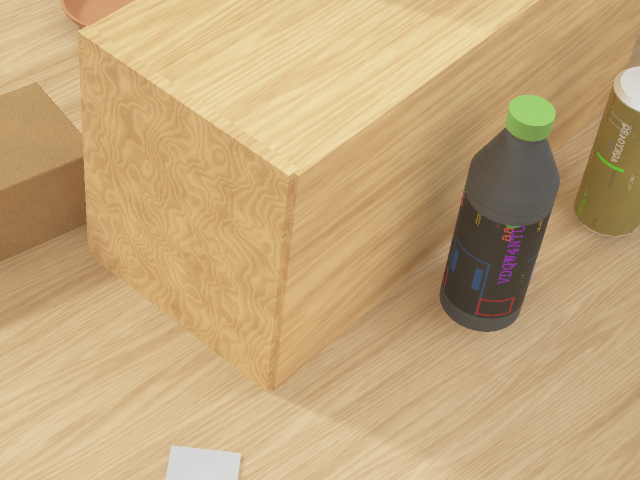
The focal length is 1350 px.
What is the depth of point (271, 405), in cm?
91.4
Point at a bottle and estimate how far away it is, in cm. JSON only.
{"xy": [502, 220], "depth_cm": 89.3}
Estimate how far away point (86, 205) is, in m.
0.955
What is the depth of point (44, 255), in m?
0.987
